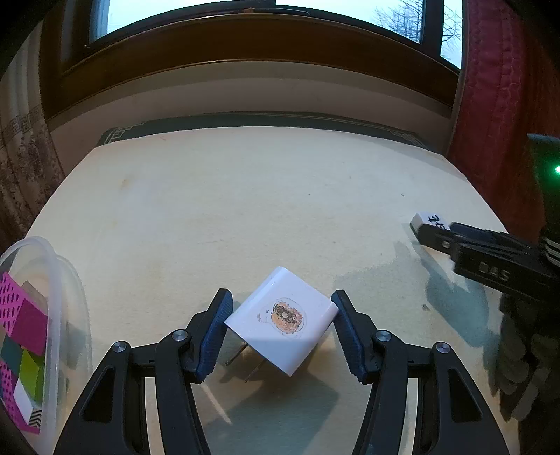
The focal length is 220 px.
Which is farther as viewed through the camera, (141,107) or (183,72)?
(141,107)

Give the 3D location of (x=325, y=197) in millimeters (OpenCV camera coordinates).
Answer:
(46, -39, 212)

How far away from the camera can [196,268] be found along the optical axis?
14.8cm

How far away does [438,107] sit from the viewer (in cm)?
38.0

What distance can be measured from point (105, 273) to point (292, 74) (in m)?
0.455

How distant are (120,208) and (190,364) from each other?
19.9cm

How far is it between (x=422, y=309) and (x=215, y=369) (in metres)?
0.152

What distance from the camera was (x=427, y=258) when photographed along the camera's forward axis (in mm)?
168

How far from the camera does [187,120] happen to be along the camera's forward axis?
35.1 centimetres

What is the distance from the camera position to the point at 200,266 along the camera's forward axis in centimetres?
15.0

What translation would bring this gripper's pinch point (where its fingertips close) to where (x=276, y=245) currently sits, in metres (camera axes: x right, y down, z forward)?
(-0.002, -0.028, 0.037)

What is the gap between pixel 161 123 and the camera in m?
0.347

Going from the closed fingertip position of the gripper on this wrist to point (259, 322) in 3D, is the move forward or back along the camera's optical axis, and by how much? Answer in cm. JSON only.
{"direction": "back", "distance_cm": 4.2}

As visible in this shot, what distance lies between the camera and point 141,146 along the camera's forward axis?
282mm

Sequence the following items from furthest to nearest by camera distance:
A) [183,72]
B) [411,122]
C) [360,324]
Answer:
[411,122] → [183,72] → [360,324]

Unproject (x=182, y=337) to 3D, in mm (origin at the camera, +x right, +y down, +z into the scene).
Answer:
(-38, 40, 72)

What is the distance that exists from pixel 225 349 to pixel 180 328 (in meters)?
0.032

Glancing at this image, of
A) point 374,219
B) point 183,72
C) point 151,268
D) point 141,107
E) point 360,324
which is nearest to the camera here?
point 360,324

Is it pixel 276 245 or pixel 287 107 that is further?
pixel 287 107

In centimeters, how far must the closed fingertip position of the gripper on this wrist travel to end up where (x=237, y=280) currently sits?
3.3

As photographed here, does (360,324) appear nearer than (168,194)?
Yes

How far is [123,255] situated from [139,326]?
0.222 ft

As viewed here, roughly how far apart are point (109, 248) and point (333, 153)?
0.296m

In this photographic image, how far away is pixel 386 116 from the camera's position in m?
0.422

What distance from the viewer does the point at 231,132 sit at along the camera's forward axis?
310mm

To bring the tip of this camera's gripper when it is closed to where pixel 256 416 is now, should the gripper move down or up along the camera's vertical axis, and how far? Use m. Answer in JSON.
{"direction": "down", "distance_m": 0.063}

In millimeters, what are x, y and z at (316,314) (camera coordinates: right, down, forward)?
(17, 36, 95)
